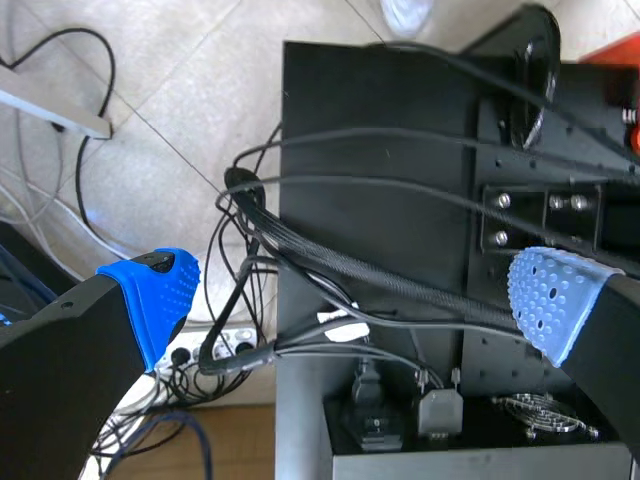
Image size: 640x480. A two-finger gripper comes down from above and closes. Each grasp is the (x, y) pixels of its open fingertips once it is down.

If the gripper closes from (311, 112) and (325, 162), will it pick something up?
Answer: Yes

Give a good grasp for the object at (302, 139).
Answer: [[302, 122], [310, 157]]

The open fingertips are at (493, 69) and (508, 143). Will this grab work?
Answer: No

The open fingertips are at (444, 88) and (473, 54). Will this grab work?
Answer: Yes

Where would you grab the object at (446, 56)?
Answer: [[440, 28], [460, 104]]

